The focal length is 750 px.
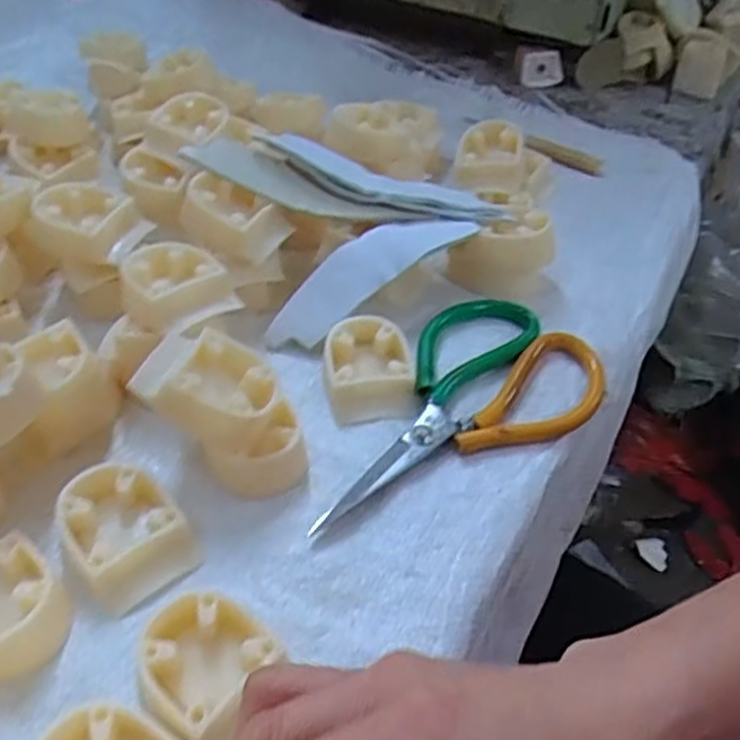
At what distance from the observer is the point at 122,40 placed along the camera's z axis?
621mm

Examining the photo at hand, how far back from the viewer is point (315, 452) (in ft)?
1.25

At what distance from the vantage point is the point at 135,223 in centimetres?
44.5

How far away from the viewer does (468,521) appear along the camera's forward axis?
1.146 ft

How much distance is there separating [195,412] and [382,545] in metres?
0.10

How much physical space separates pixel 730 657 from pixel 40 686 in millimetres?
250

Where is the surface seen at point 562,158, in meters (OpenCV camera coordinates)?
(0.154, -0.170, 0.605)

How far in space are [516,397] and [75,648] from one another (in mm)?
247

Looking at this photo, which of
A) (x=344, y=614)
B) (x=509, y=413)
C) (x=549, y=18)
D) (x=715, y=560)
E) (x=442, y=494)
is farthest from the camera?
(x=715, y=560)

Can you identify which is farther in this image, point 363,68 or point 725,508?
point 725,508

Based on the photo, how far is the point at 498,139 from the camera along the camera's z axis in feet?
1.81

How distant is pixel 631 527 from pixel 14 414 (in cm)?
111.1

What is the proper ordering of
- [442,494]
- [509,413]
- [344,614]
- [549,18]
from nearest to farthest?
1. [344,614]
2. [442,494]
3. [509,413]
4. [549,18]

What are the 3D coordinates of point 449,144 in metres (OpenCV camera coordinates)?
(0.069, -0.195, 0.654)

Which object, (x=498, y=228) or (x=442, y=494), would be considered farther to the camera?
(x=498, y=228)

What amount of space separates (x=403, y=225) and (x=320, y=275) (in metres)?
0.06

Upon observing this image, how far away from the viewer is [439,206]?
460 millimetres

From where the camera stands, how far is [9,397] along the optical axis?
1.033 feet

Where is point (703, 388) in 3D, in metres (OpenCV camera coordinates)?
(0.504, 0.028, 1.139)

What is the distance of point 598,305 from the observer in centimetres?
47.1

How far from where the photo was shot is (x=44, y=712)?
284 mm

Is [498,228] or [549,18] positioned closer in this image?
[498,228]

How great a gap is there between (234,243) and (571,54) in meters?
0.46
